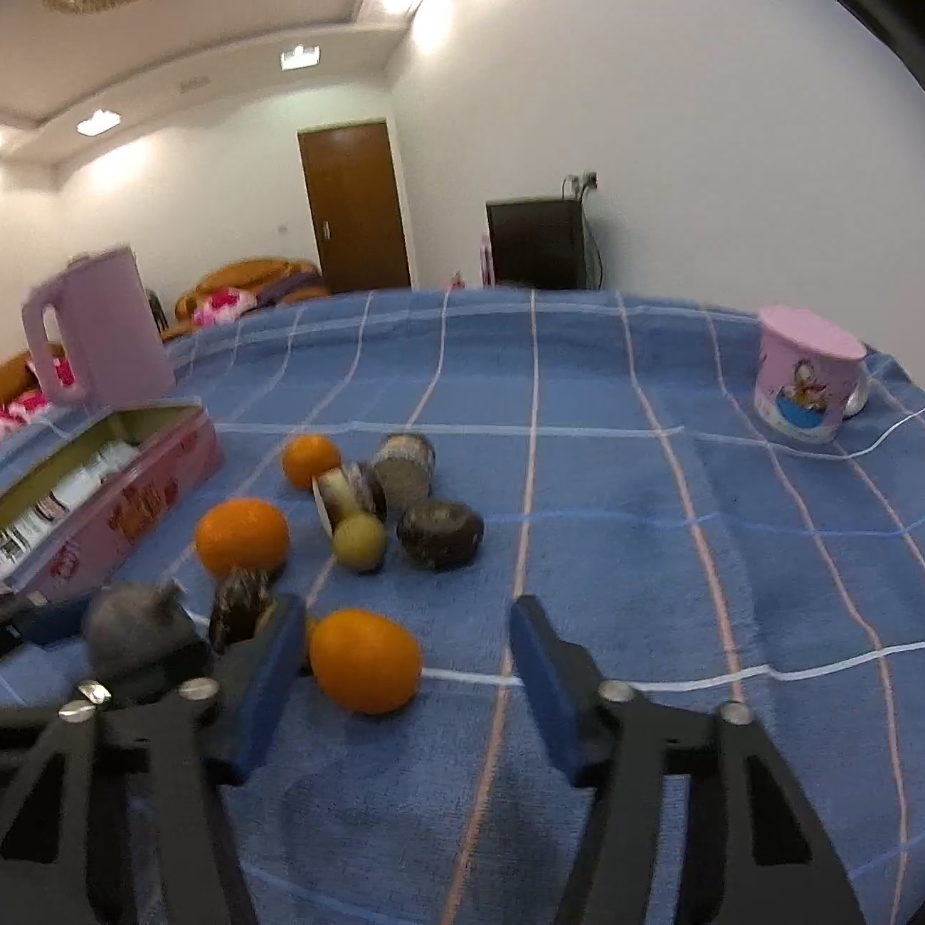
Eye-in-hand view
In a depth map coloured red for near and blue for far, would the yellow-green fruit at (361, 538) be bluer than the orange at (365, 659)?
yes

With focus locked on the yellow-green fruit at (361, 538), does the orange at (365, 659) sit in front of the focus or behind the focus?
in front of the focus

